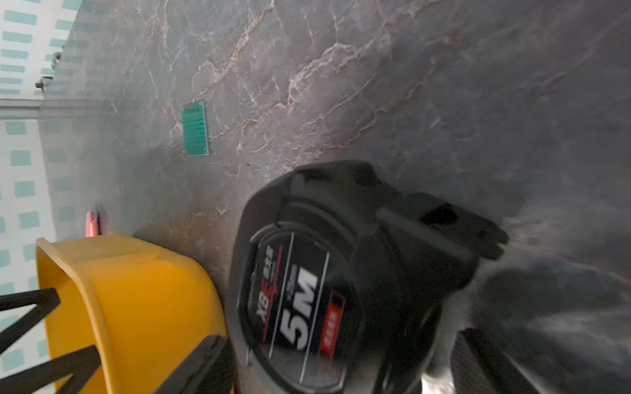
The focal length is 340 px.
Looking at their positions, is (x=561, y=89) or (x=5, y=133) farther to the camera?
(x=5, y=133)

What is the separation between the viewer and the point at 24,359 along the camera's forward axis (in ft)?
2.370

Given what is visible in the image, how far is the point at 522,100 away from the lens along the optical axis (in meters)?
0.082

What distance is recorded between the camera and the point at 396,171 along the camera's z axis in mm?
114

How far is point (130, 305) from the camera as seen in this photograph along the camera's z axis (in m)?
0.189

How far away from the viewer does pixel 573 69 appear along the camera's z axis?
7.3 centimetres

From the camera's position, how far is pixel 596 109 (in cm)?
7.2

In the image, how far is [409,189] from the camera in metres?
0.111

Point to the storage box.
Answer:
[139,294]

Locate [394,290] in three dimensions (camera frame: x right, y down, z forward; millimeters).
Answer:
(18, 19, 74)

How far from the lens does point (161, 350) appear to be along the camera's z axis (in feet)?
0.615

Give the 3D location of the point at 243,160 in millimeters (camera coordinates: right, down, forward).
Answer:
(-38, -19, 183)

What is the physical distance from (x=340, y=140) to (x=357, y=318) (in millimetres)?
68

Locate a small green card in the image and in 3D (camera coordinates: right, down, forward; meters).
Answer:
(195, 129), at (-0.074, -0.041, 0.216)

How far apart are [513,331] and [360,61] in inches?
3.66

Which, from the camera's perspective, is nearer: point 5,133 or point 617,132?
point 617,132

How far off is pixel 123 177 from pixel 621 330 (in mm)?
372

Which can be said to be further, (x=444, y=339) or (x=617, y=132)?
(x=444, y=339)
